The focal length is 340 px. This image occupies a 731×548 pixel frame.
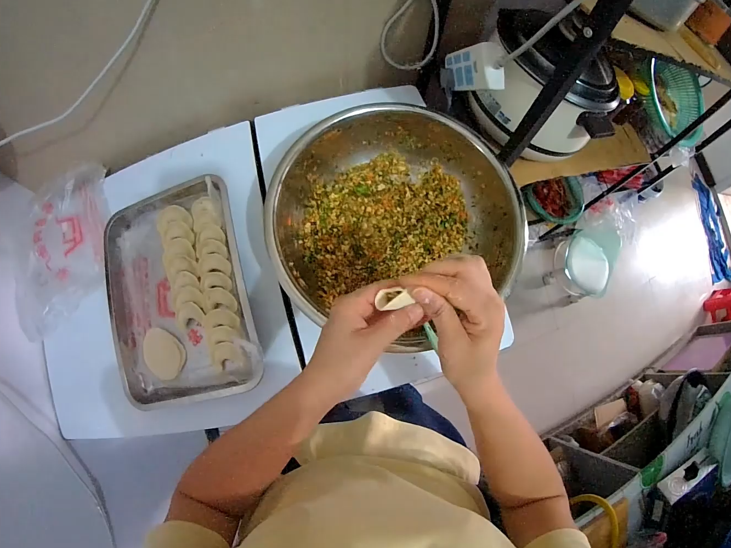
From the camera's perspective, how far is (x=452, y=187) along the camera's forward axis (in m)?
0.527

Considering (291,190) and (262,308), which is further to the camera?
(262,308)

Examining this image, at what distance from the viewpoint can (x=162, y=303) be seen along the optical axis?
49.8cm

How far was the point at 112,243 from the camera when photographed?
1.586 ft

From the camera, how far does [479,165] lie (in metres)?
0.480

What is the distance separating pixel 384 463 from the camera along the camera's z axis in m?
0.334

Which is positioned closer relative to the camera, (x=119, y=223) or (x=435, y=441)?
(x=435, y=441)

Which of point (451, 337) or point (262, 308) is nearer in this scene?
point (451, 337)

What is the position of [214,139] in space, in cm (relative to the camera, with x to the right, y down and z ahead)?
(-28.8, -25.6, 56.1)

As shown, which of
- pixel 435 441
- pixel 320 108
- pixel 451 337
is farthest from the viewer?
pixel 320 108

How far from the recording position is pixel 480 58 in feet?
1.283

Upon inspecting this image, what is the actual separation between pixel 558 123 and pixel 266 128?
1.717 ft

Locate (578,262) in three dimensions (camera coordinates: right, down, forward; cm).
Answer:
(89.9, -4.4, 122.2)

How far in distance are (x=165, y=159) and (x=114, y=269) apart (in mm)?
236

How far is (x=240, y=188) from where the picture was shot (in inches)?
21.50

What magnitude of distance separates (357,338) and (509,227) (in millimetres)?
309

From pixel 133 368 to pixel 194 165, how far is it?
38.3 cm

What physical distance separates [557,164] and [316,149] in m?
0.485

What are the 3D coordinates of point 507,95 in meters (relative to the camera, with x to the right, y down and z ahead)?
(0.232, -0.288, 0.455)

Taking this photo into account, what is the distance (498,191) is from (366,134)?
227mm

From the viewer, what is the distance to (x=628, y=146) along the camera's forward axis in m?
0.627

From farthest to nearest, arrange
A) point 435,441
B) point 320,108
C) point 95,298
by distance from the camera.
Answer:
point 320,108, point 95,298, point 435,441

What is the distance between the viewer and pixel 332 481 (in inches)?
10.98
